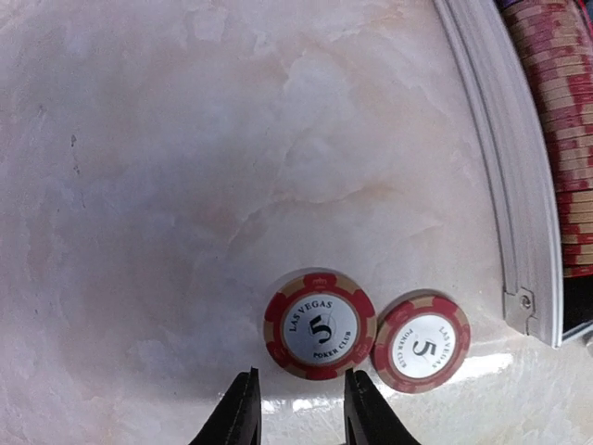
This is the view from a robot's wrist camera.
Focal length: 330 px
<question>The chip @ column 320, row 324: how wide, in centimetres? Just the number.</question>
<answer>4.0</answer>
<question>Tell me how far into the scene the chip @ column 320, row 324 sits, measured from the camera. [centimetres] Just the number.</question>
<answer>11.1</answer>
